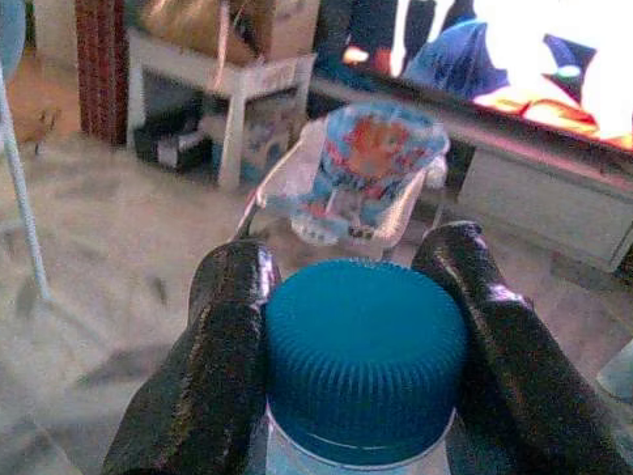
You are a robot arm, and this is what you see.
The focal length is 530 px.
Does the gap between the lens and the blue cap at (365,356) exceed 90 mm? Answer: No
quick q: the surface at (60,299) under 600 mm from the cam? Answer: No
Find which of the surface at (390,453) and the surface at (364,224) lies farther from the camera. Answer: surface at (364,224)
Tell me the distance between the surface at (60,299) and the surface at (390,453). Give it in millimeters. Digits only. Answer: 1211
